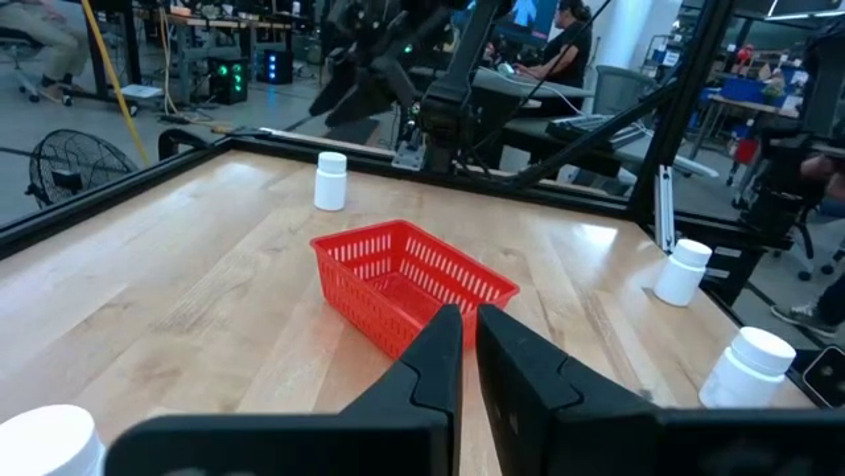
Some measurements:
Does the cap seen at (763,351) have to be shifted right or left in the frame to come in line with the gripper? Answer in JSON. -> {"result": "left"}
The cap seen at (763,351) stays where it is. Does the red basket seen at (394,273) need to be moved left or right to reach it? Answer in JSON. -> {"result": "right"}
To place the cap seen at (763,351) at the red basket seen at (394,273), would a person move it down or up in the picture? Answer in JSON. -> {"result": "up"}
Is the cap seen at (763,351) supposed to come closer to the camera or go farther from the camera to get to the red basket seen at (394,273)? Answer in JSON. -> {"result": "farther"}
